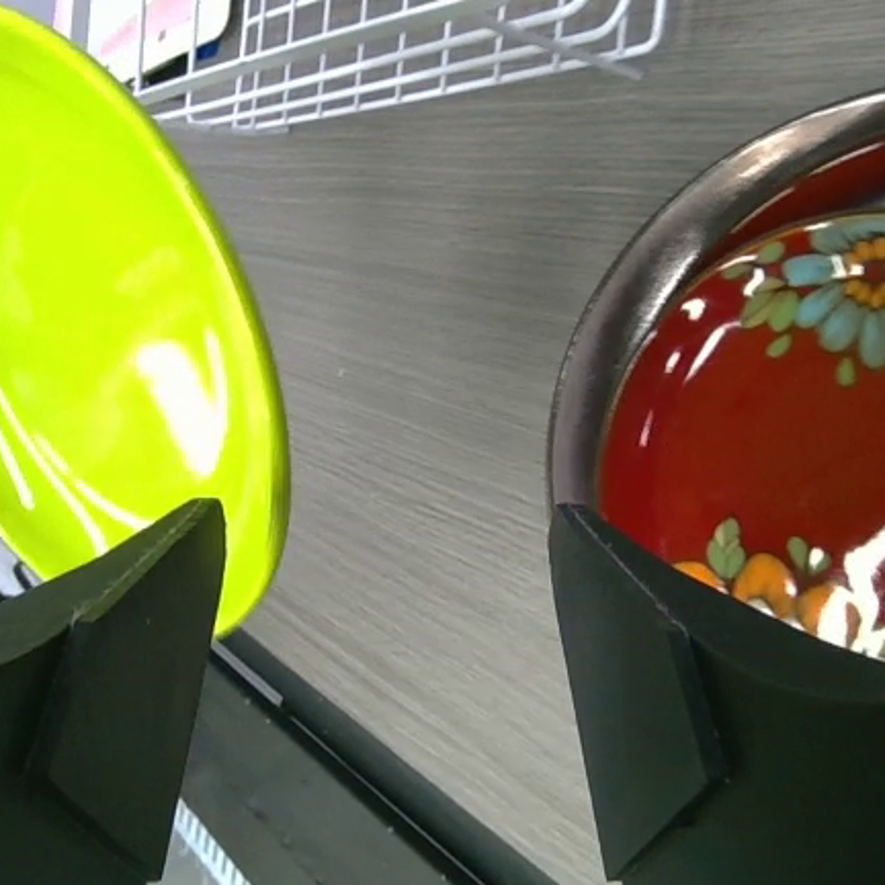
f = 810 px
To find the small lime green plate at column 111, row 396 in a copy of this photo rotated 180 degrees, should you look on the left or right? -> Right
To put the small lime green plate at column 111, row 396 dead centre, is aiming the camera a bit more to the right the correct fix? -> No
